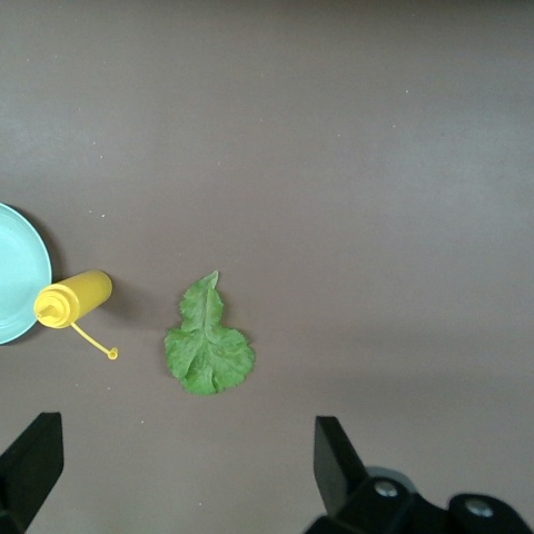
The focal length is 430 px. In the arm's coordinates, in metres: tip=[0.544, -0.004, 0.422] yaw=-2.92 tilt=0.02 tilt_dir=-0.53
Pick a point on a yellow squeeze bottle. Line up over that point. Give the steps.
Yellow squeeze bottle: pixel (66, 300)
Where the gripper would land: (215, 282)
Error right in the picture ≈ -0.149 m
Error up in the picture ≈ 0.001 m
Picture right, in the arm's axes = (cos(yaw), sin(yaw)) = (cos(-2.92), sin(-2.92)) = (-0.976, -0.220)
Picture up, in the arm's axes = (-sin(yaw), cos(yaw)) = (0.220, -0.976)
Move = error right × picture right + error up × picture up = -0.149 × (-0.976, -0.220) + 0.001 × (0.220, -0.976) = (0.146, 0.032) m
New position = tip + move = (0.544, -0.004) + (0.146, 0.032) = (0.690, 0.028) m
Length of the move = √(0.146² + 0.032²) = 0.149 m
Lined up to begin with (within 0.02 m)? 0.149 ≥ 0.02, so no
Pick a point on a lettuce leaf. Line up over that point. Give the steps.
Lettuce leaf: pixel (209, 355)
Where the gripper would land: (215, 282)
Error right in the picture ≈ -0.008 m
Error up in the picture ≈ -0.101 m
Picture right, in the arm's axes = (cos(yaw), sin(yaw)) = (cos(-2.92), sin(-2.92)) = (-0.976, -0.220)
Picture up, in the arm's axes = (-sin(yaw), cos(yaw)) = (0.220, -0.976)
Move = error right × picture right + error up × picture up = -0.008 × (-0.976, -0.220) + (-0.101) × (0.220, -0.976) = (-0.014, 0.100) m
New position = tip + move = (0.544, -0.004) + (-0.014, 0.100) = (0.530, 0.096) m
Length of the move = √((-0.014)² + 0.100²) = 0.101 m
Lined up to begin with (within 0.02 m)? 0.101 ≥ 0.02, so no
